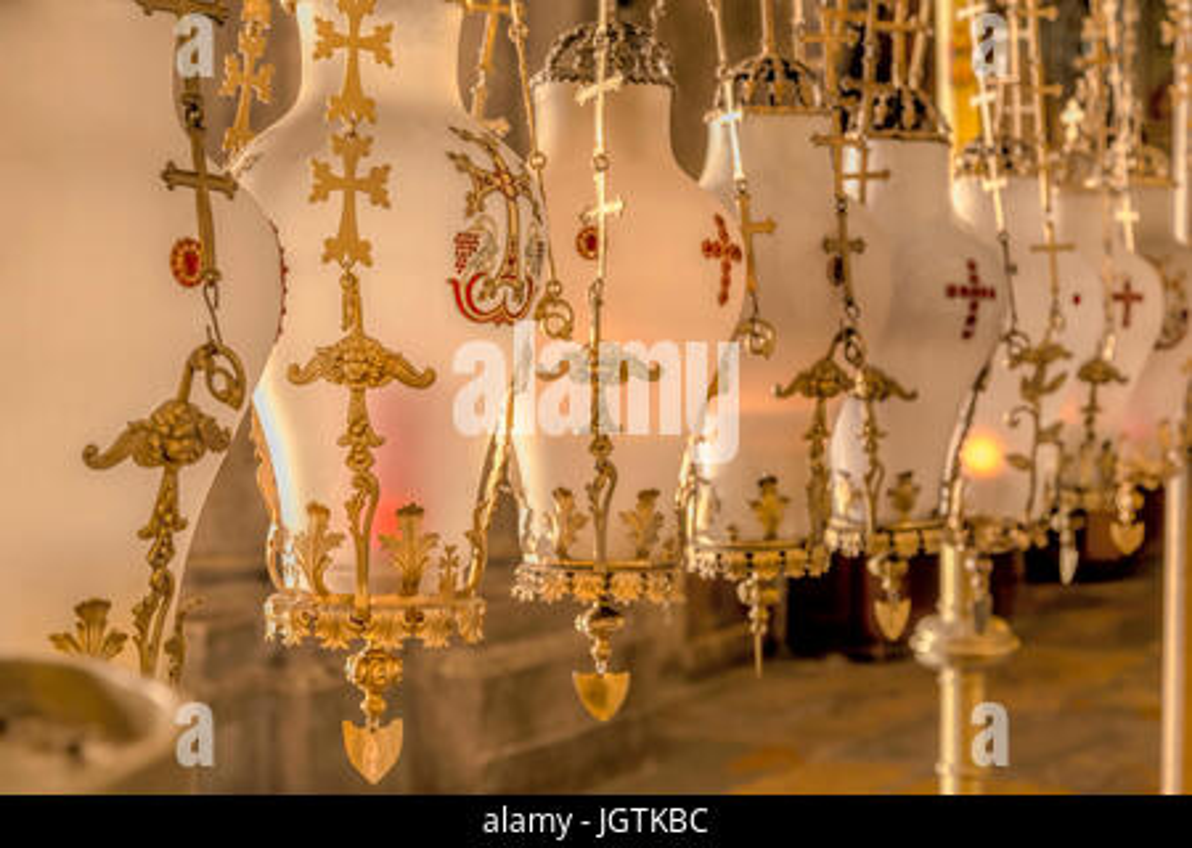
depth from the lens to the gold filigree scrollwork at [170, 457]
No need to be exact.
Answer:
Depth: 140 centimeters.
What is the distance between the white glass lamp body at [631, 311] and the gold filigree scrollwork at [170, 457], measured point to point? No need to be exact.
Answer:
Estimated: 41 centimeters.
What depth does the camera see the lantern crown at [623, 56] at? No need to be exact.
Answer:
Approximately 177 centimeters.
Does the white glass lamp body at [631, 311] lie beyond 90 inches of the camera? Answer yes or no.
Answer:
No.
